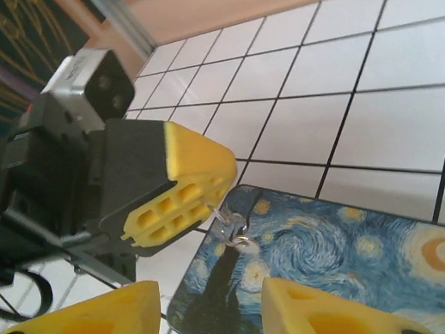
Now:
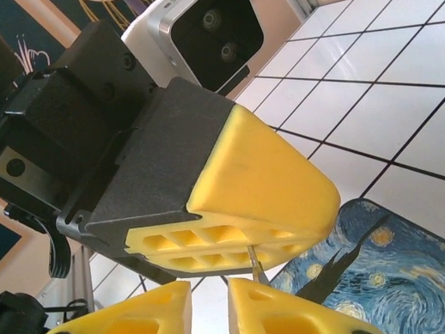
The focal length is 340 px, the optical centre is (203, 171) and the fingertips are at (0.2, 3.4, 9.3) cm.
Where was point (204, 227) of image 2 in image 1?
[178, 190]
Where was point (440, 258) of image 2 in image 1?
[302, 208]
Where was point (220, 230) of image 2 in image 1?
[183, 192]
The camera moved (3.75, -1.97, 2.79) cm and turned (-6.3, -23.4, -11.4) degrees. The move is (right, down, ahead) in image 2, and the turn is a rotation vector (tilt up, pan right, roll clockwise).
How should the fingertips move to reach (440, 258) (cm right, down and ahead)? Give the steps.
Match in image 1: (302, 208)
Lens distortion: small
With the camera's turn undone = (302, 208) rotated by (6.3, 23.4, 11.4) degrees = (473, 214)
Parallax in y = 214 − 258 = -44 px
Pixels from centre = 214 − 171 = 43 px
Depth = (focal length × move down − pixels from centre × move ahead) / parallax = (340 × (-1.97) − 43 × 2.79) / (-44) = (-669.8 − 119.97) / (-44) = -789.77 / (-44) = 17.9 cm
Right of the camera ≈ 12.6 cm
Down from the camera ≈ 4.7 cm
From the fingertips = (right, down, depth) − fingertips = (12.6, 4.7, 17.9) − (0.2, 3.4, 9.3) = (12.4, 1.3, 8.6) cm
If I closed now, would that point be between the fingertips? no
